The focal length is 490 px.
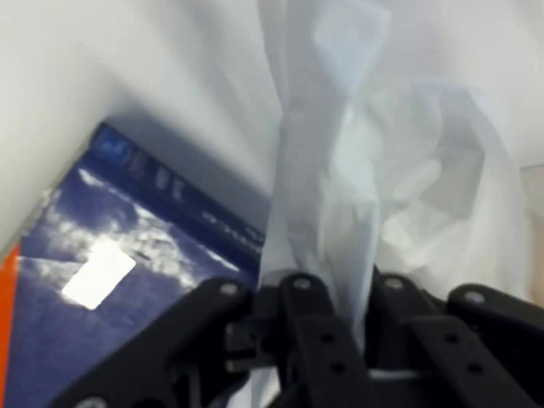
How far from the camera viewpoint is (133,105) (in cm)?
20.5

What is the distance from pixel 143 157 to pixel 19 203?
0.063 m

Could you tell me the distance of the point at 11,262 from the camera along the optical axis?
161 mm

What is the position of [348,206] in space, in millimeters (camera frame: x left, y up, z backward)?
(-21, -1, -139)

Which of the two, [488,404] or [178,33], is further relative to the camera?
[178,33]

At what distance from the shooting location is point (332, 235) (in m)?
0.140

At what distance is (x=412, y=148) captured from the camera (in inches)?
6.15

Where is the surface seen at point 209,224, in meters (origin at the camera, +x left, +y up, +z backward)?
(0.026, -0.009, -0.200)

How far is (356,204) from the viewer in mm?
138

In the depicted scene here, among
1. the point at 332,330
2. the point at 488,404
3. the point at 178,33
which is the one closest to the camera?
the point at 488,404

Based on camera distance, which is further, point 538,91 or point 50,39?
point 538,91

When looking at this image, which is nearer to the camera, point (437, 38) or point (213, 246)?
point (213, 246)

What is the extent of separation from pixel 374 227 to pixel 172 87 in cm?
11.3

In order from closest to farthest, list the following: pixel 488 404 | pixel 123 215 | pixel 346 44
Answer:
pixel 488 404 < pixel 346 44 < pixel 123 215

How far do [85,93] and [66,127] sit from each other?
0.017 meters

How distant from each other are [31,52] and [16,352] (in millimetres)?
116

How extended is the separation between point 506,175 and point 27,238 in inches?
6.22

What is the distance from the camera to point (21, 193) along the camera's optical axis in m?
0.211

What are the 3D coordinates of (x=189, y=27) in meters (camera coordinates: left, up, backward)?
(0.034, 0.071, -0.197)

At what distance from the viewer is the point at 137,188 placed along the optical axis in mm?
176

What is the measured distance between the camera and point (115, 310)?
0.597 ft

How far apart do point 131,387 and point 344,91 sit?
0.307 feet

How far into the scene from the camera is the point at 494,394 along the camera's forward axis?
0.269 ft
